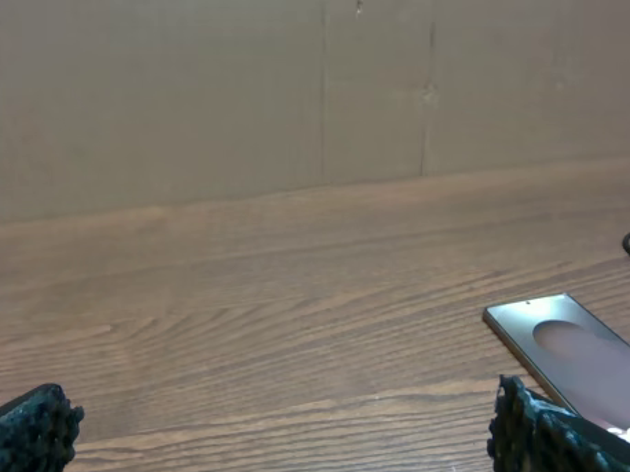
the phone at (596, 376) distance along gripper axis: 166 mm
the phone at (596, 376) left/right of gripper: Right
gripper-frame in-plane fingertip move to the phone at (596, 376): 214 mm to the right / 142 mm down
